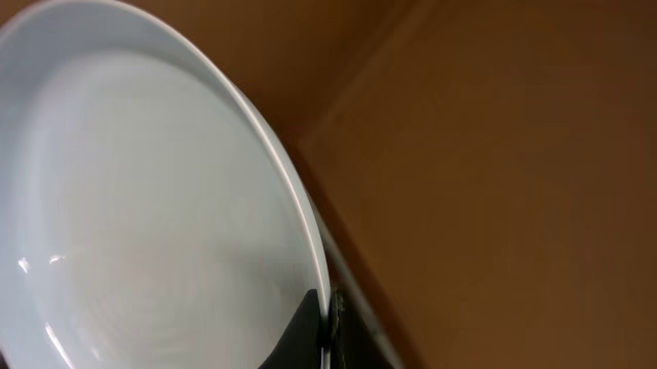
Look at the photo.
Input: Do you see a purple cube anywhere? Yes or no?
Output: No.
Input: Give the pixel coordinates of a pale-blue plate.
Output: (144, 205)
